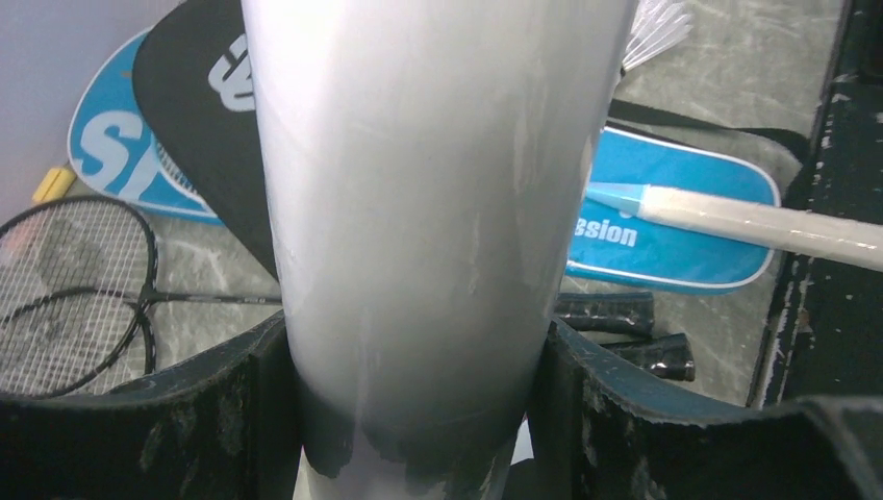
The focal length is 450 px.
Thinking about the shuttlecock seen at (657, 25), would the white tube seen at (433, 99) need to go farther away from the camera or closer to the camera to end up in the same spot?

farther

relative to the blue cover seen at (635, 252), is the white tube seen at (433, 99) left or right in the picture?

left

In terms of the image's left and right, which way does the shuttlecock seen at (657, 25) go to reach the white tube seen at (433, 99)?

left

The white tube seen at (433, 99) doesn't move, so does the blue cover seen at (635, 252) have to travel farther from the camera or closer to the camera to get to it?

closer

On screen, must the blue cover seen at (635, 252) move down or up to reach the shuttlecock seen at (657, 25)?

up

To get to the blue cover seen at (635, 252), what vertical direction in the photo does the white tube seen at (433, 99) need to move in?

down

